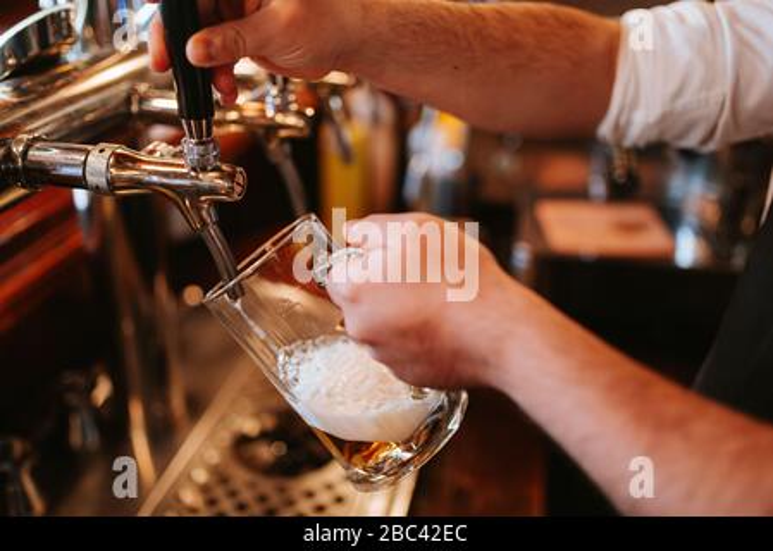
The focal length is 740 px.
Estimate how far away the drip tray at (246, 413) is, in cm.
104.2
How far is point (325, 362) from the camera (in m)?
0.693
